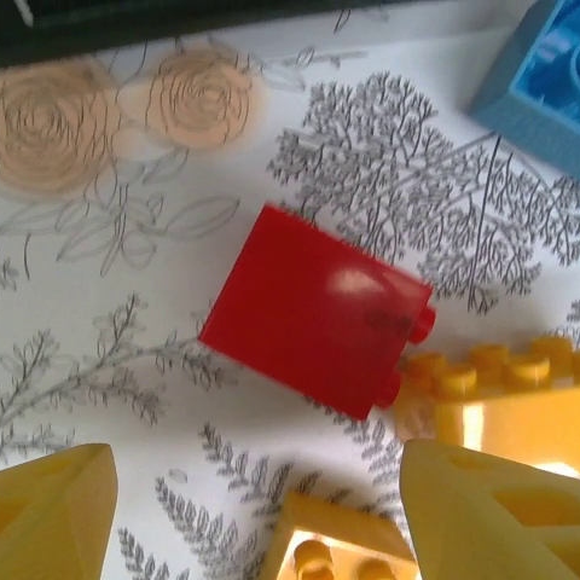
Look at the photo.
Would you agree or disagree that, from the camera's view, the blue brick seen at 572,83 is not on the gripper's left?
=> agree
Consider two statements: the loose red brick seen at 318,308 is to the right of the blue brick seen at 572,83, and the loose red brick seen at 318,308 is to the left of the blue brick seen at 572,83. Which statement fails, the first claim or the second claim?
=> the first claim
